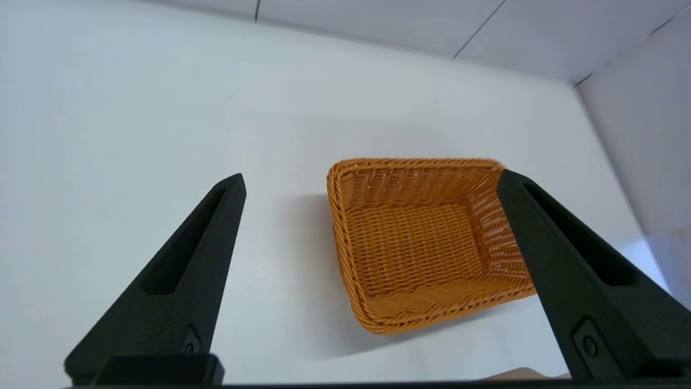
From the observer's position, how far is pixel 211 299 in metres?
0.091

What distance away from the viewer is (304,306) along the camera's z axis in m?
0.414

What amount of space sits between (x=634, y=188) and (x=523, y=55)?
1.285ft

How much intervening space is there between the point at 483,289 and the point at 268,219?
0.961ft

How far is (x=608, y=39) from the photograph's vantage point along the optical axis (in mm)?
758

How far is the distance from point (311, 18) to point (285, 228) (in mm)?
356

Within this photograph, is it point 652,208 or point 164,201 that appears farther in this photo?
point 652,208

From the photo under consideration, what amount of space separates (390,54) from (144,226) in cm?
51.0

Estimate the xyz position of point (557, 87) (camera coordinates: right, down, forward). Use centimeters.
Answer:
(52.0, -28.0, 86.8)

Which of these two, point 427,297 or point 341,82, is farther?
point 341,82

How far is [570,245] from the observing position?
87 millimetres

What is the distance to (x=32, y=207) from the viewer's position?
1.132 ft

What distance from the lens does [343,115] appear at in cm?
55.3

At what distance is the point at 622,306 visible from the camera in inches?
2.79

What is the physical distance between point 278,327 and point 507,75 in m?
0.735

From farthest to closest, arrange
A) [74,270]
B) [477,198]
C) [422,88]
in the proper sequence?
[422,88], [477,198], [74,270]

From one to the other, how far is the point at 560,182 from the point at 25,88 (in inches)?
34.17

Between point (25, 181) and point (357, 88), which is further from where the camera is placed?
point (357, 88)

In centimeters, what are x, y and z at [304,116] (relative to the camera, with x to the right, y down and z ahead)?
(-6.9, -12.4, 52.2)

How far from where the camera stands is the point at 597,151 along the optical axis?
2.702 ft

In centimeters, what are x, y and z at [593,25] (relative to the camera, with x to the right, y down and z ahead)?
(49.6, -35.6, 70.6)

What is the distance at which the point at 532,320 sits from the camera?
543mm

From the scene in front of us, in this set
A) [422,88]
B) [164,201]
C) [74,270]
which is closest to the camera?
[74,270]
